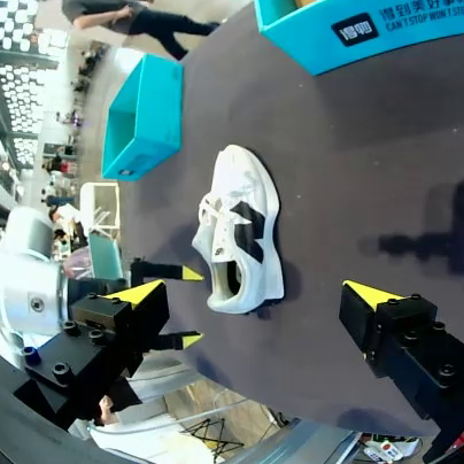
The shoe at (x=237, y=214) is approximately 0.129 m in width.
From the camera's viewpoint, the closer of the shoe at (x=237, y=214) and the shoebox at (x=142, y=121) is the shoe.
